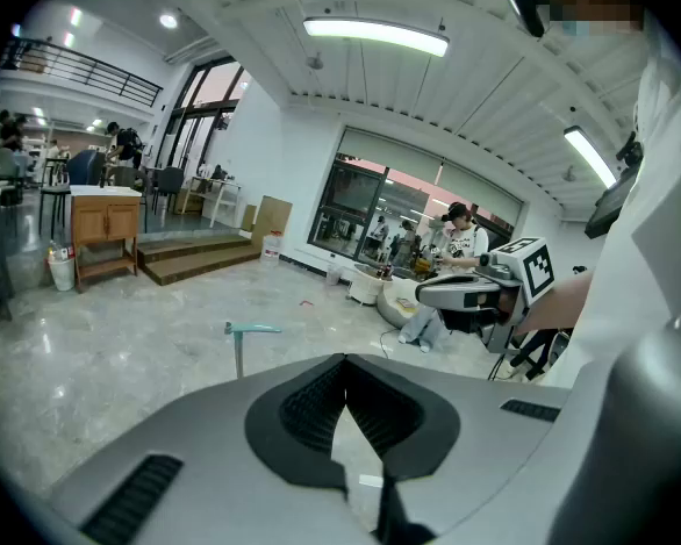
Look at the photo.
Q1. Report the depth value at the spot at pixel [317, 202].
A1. About 275.5 cm.

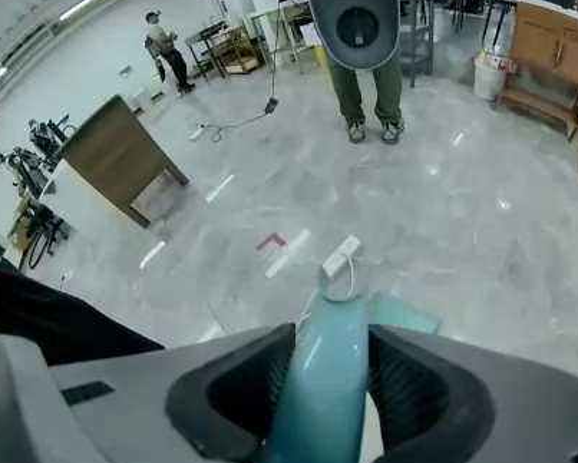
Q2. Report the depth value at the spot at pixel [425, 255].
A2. About 69.2 cm.

